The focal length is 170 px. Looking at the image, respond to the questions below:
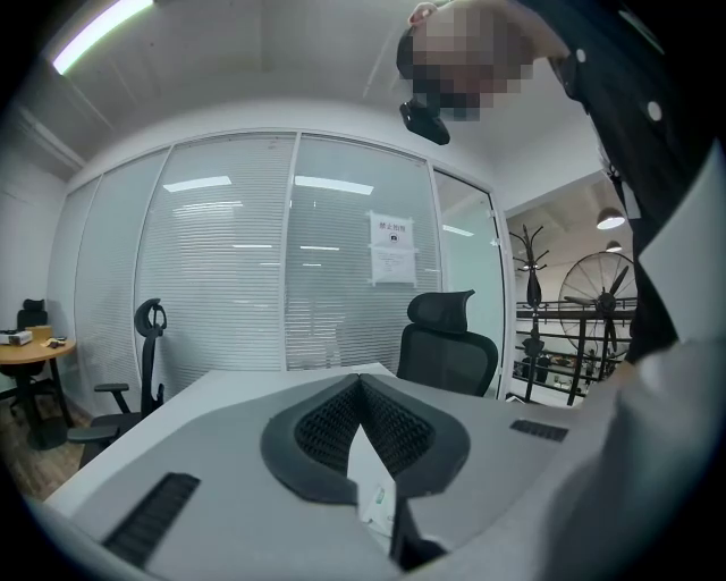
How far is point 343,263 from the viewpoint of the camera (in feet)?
3.27

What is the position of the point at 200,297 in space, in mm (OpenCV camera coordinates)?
(-902, 42, 773)

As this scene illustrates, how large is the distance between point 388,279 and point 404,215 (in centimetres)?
49.1

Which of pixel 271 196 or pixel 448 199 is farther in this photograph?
pixel 448 199

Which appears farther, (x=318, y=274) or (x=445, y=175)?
(x=445, y=175)

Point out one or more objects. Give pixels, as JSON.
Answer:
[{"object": "pack", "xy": [373, 499]}]

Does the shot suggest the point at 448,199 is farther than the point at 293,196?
Yes

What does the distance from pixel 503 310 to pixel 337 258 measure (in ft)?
5.69

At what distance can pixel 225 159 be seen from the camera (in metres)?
0.83

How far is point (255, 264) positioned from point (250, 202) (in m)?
0.40

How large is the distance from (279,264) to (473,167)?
2.14 m

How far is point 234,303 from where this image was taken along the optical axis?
827 millimetres

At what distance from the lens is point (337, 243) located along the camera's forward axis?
3.263ft

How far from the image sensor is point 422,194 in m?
1.19

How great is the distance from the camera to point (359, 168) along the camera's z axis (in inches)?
41.94

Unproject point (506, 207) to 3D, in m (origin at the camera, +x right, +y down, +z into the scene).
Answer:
(1.672, -0.946, 1.469)

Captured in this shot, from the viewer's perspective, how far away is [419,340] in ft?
2.45

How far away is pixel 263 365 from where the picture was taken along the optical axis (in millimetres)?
843
